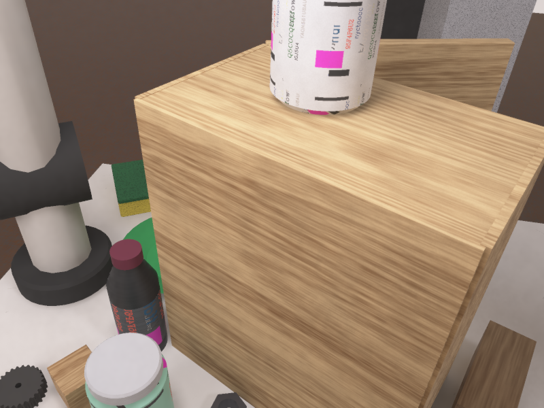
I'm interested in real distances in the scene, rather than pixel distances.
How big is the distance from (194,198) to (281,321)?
0.390ft

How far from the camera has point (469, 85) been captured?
1.693 ft

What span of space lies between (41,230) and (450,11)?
1.244m

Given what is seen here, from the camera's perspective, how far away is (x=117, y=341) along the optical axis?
421mm

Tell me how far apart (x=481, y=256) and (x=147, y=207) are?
0.566m

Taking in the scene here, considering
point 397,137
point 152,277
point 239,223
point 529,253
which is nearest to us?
point 397,137

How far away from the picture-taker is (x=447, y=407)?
491 mm

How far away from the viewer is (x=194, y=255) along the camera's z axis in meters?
0.410

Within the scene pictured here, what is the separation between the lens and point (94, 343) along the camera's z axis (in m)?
0.538

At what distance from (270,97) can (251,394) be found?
0.294m

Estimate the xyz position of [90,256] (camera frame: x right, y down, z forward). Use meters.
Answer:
(-0.229, 0.067, 0.599)

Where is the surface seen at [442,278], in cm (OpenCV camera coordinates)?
(9.3, 4.1, 25.9)

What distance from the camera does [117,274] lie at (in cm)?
45.8

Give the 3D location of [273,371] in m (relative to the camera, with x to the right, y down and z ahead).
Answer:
(0.002, 0.150, 0.424)

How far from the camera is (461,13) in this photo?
1331 millimetres

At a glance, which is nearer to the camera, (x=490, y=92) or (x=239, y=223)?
(x=239, y=223)

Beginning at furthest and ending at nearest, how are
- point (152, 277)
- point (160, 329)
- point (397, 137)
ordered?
point (160, 329) > point (152, 277) > point (397, 137)

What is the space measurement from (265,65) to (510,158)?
216mm

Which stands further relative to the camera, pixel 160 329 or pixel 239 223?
pixel 160 329

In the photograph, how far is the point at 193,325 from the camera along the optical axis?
1.573 ft

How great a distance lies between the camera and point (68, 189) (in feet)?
1.662

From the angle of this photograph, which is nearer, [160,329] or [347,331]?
[347,331]

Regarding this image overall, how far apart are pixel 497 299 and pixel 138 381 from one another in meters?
0.459
